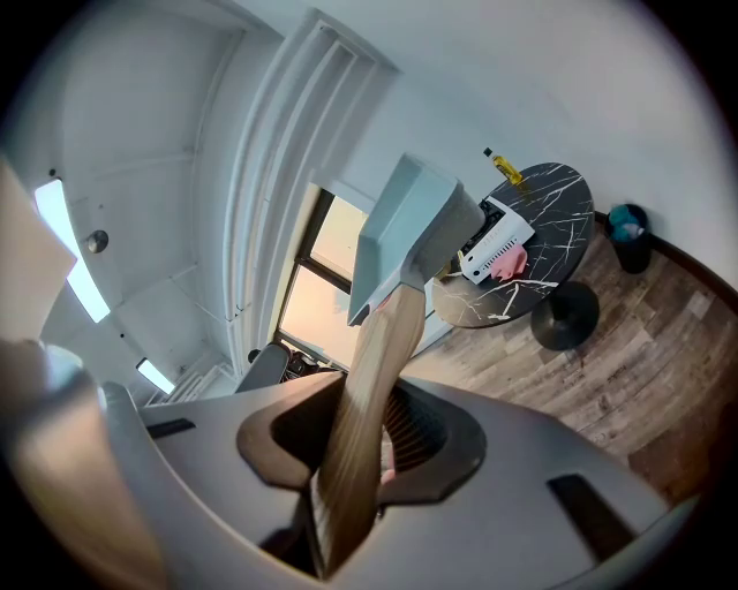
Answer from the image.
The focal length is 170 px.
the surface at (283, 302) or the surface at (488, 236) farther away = the surface at (283, 302)
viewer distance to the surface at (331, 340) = 2.83 metres
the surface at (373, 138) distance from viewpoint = 1.02 metres
